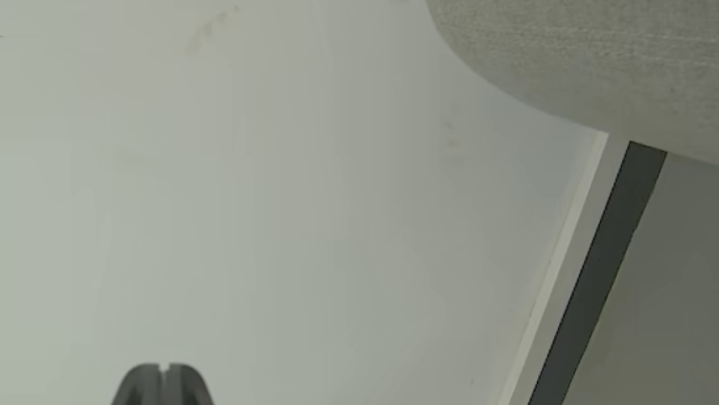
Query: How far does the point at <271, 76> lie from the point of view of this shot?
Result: approximately 0.552 meters
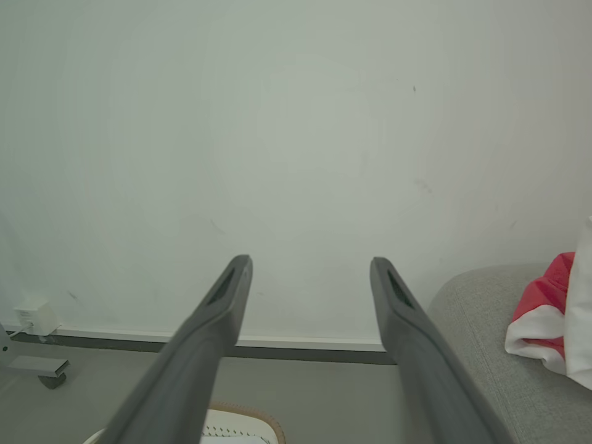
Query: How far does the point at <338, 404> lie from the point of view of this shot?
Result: approximately 0.608 meters
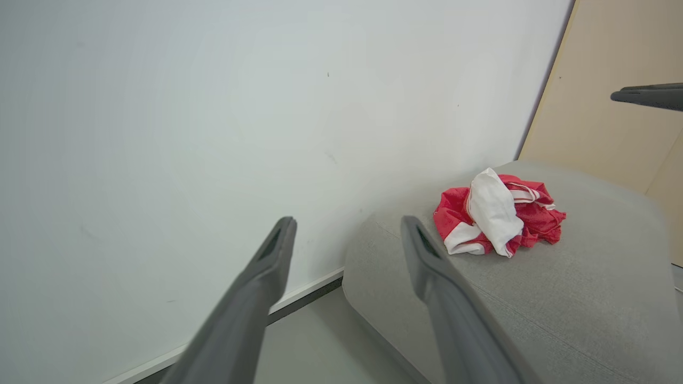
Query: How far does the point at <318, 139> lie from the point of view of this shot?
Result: approximately 0.553 meters
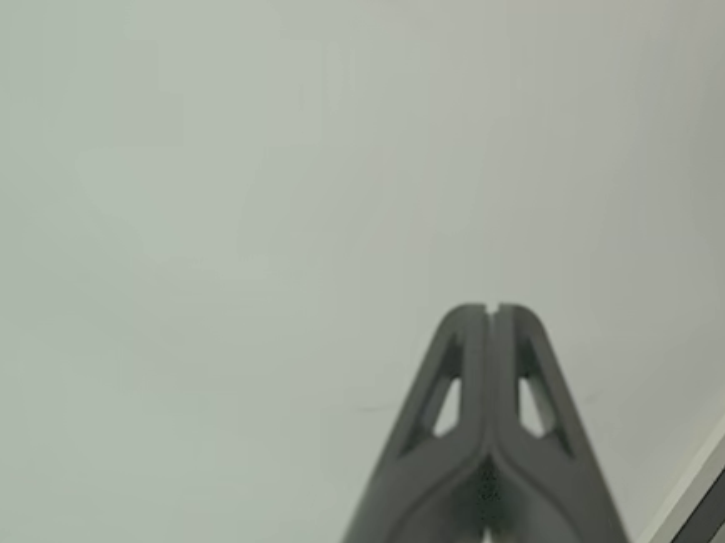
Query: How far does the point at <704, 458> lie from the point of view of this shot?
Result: approximately 0.695 meters
